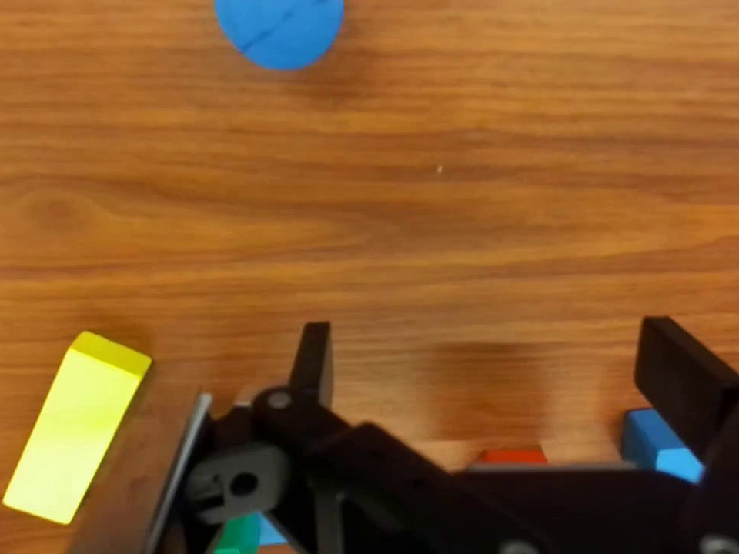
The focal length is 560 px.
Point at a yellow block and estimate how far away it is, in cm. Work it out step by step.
Pixel: (102, 368)
Endpoints: (40, 412), (108, 446)
Span in the image = √((108 − 40)² + (446 − 412)²) = 76 px
Real span ≈ 2.9 cm
Distance from the camera = focal length × real span ÷ span in the image = 560 × 2.9 ÷ 76 = 21.4 cm
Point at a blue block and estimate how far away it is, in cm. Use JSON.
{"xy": [653, 448], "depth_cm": 23.7}
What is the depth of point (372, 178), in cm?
21.0
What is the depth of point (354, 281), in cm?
22.7
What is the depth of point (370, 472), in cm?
8.6
